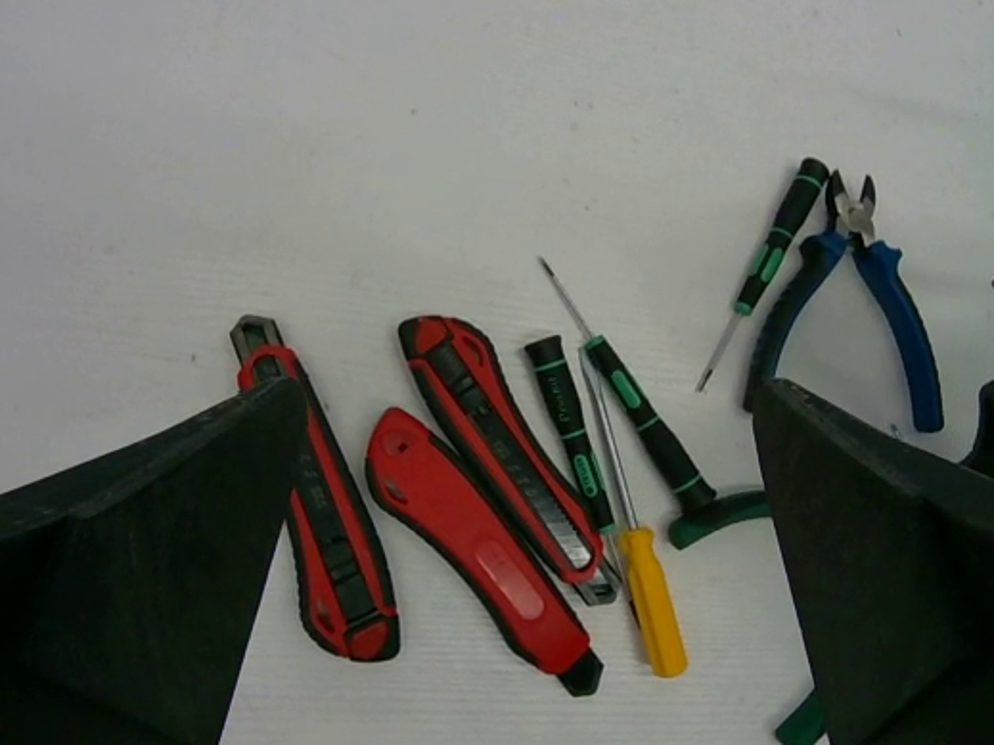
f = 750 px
If the short screwdriver at 805,190 were nudged slightly to the right in the image, would the gap between it and the yellow screwdriver at 642,569 in the photo shrink?
a: yes
b: no
b
Turning the image 90 degrees clockwise, in which half would the short screwdriver at 805,190 land, top or bottom?
a: bottom
b: top
a
